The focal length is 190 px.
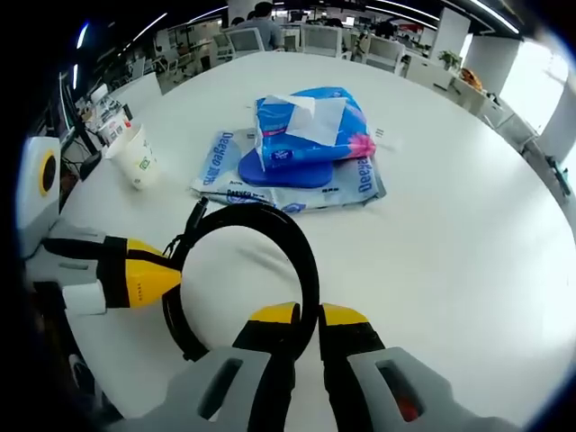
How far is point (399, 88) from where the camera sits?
1.436 ft

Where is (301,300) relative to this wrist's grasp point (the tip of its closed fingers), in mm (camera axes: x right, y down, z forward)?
(-14, 15, 28)

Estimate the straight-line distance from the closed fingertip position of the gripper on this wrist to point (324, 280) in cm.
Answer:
3.8

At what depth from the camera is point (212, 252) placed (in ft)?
0.573

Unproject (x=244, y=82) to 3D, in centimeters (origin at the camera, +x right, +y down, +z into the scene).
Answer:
(-16.2, -37.4, 40.1)

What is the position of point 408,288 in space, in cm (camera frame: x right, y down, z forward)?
(10.4, 6.9, 16.1)

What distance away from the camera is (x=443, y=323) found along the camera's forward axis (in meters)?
0.138

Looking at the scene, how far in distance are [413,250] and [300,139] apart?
16.9cm

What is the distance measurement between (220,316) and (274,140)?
17.7cm

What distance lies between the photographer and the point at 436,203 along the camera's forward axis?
0.698 feet

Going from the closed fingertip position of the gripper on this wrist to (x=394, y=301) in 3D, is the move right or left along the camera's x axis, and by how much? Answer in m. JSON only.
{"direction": "right", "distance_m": 0.075}

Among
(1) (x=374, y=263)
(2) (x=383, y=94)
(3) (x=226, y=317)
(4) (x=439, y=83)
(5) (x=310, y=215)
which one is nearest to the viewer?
(3) (x=226, y=317)

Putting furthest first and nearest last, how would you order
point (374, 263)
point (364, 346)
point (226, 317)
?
point (374, 263)
point (226, 317)
point (364, 346)

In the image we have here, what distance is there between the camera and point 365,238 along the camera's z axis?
0.187 m

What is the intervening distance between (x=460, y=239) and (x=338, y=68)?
0.623 meters

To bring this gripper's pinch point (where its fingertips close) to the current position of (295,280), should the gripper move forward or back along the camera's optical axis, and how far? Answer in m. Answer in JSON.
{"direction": "forward", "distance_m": 0.037}

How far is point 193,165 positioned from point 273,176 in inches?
5.38

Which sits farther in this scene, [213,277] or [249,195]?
[249,195]

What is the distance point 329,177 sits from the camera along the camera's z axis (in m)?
0.208

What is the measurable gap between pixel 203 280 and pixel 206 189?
3.99 inches

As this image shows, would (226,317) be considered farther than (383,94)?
No

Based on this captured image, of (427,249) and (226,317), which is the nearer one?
(226,317)

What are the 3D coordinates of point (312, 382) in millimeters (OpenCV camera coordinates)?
(8, 139, 119)

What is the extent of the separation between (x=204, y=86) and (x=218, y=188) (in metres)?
0.469

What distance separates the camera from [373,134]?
27.7 cm

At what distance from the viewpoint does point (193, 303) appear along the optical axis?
148 millimetres

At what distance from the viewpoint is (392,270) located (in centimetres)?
17.0
